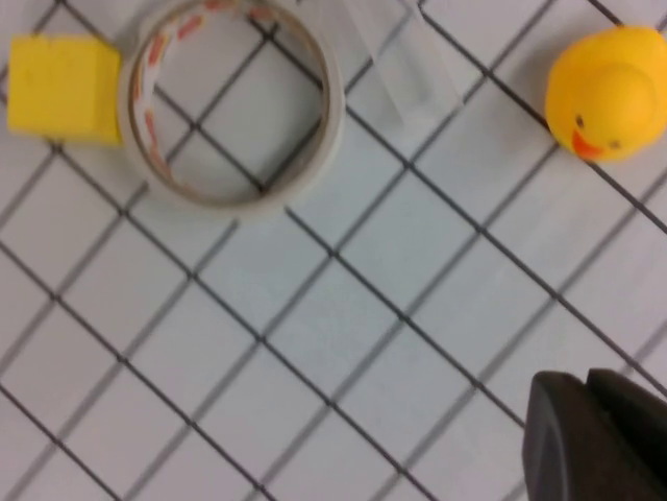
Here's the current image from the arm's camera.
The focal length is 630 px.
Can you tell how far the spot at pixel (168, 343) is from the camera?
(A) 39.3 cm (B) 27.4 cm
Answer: B
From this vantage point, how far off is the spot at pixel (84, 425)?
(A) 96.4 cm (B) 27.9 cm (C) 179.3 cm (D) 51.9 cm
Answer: B
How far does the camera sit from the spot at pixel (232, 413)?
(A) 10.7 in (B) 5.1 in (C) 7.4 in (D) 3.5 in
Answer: A
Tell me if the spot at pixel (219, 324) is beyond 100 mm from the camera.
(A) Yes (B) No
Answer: A
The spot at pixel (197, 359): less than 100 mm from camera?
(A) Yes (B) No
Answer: B
